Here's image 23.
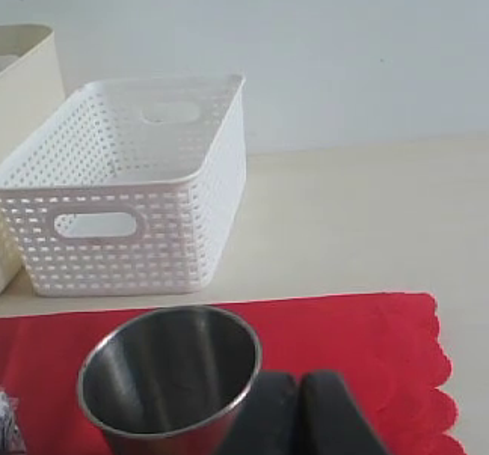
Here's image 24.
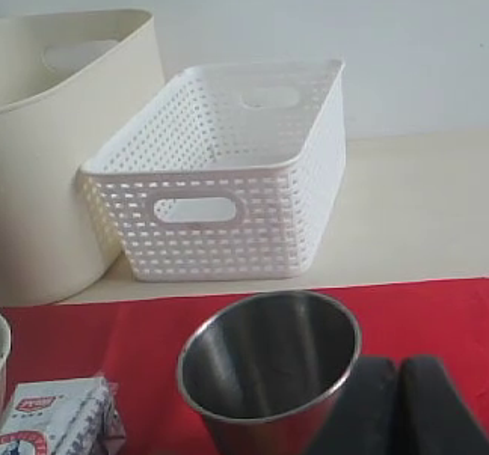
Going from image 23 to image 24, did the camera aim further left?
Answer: yes
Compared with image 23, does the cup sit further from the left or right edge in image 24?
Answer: left
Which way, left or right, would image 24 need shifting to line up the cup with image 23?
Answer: left
